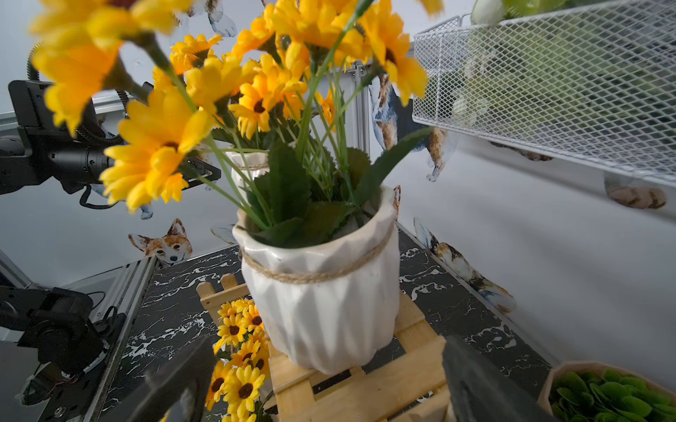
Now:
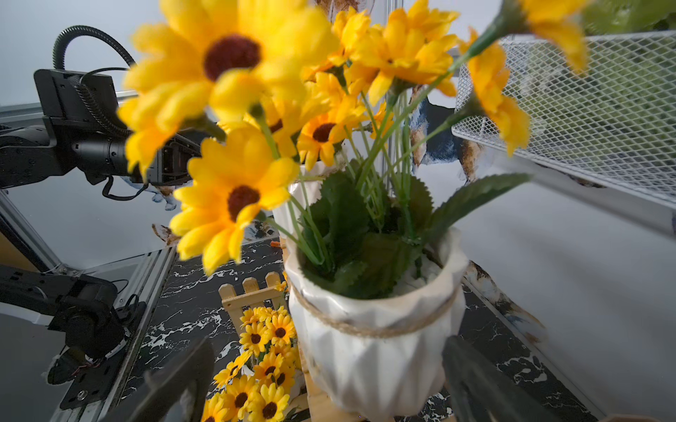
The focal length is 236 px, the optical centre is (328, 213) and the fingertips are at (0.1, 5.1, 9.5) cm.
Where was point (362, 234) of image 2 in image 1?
[306, 199]
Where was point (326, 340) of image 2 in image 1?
[270, 293]
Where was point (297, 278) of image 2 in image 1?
[241, 238]
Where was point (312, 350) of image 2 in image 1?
[260, 304]
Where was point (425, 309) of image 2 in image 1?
[351, 252]
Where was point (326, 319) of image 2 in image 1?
[267, 272]
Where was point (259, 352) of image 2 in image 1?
[238, 342]
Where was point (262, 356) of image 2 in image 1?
[240, 345]
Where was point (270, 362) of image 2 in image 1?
[248, 349]
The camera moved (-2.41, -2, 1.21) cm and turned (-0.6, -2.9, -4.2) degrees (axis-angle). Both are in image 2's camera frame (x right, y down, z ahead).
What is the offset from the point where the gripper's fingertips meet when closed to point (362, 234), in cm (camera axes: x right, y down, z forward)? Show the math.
Match in image 1: (306, 199)
Lens distortion: small
Without the rotation = (306, 199) rotated by (0.6, 2.9, 4.2) degrees = (319, 195)
Disparity in x = 319 − 362 = -43 px
Pixels from centre = 319 − 328 = -9 px
Depth = (focal length × move right − pixels from centre × move ahead) / disparity = (236 × (-2.41) − (-9) × 1.21) / (-43) = (-568.76 − (-10.89)) / (-43) = -557.87 / (-43) = 13.0 cm
Right of the camera = (x − centre x) × depth / focal length = (362 − 328) × 13.0 / 236 = 1.9 cm
Down from the camera = (y − centre y) × depth / focal length = (234 − 213) × 13.0 / 236 = 1.2 cm
Offset = (right, down, depth) − fingertips = (1.9, 1.2, 13.0) − (0.1, 5.1, 9.5) = (1.8, -3.9, 3.5) cm
Between the fingers? no
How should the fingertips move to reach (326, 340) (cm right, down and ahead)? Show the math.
Match in image 1: (270, 293)
Lens distortion: small
Without the rotation = (270, 293) rotated by (0.6, 2.9, 4.2) degrees = (277, 285)
Disparity in y = 285 − 340 = -55 px
Pixels from centre = 285 − 213 = 72 px
Depth = (focal length × move down − pixels from centre × move ahead) / disparity = (236 × (-2) − 72 × 1.21) / (-55) = (-472 − 87.12) / (-55) = -559.12 / (-55) = 10.2 cm
Right of the camera ≈ -0.1 cm
Down from the camera ≈ 5.1 cm
Offset = (right, down, depth) − fingertips = (-0.1, 5.1, 10.2) − (0.1, 5.1, 9.5) = (-0.2, 0.0, 0.7) cm
Between the fingers? maybe
